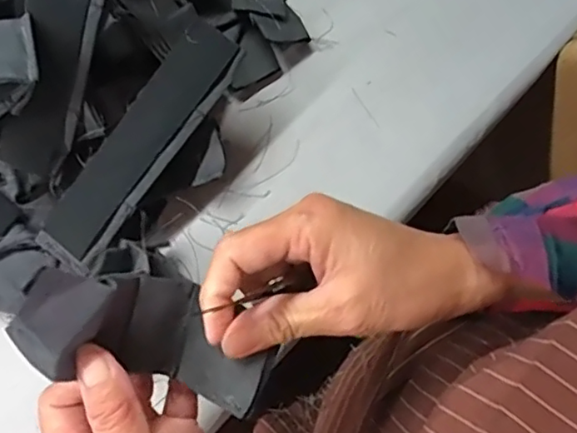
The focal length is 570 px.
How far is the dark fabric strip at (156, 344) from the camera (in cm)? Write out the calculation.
Edge pixels: (17, 312), (273, 362)
Real size ~ 11.5 cm
Size in pixels = sqrt((273 - 17)**2 + (362 - 312)**2) = 261 px
Distance from the camera = focal length * real size / size in pixels = 570 * 11.5 / 261 = 25.1 cm
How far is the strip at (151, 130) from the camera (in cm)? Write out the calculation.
Edge pixels: (223, 35), (57, 258)
Real size ~ 19.4 cm
Size in pixels = sqrt((223 - 57)**2 + (258 - 35)**2) = 278 px
Distance from the camera = focal length * real size / size in pixels = 570 * 19.4 / 278 = 39.8 cm
